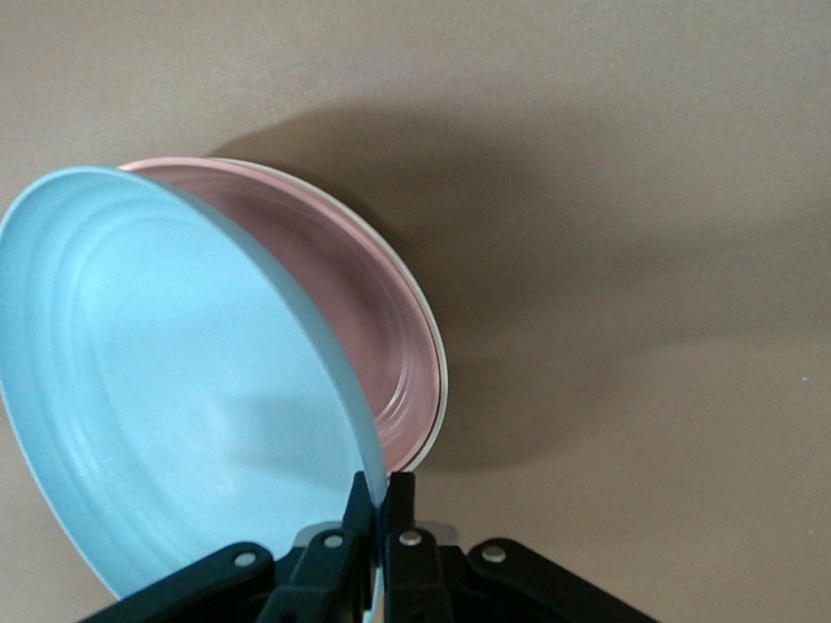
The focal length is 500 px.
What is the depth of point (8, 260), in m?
0.17
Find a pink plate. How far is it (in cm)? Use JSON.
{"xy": [356, 279], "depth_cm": 21.3}
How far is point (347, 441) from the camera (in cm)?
16.6
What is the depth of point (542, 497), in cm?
27.5
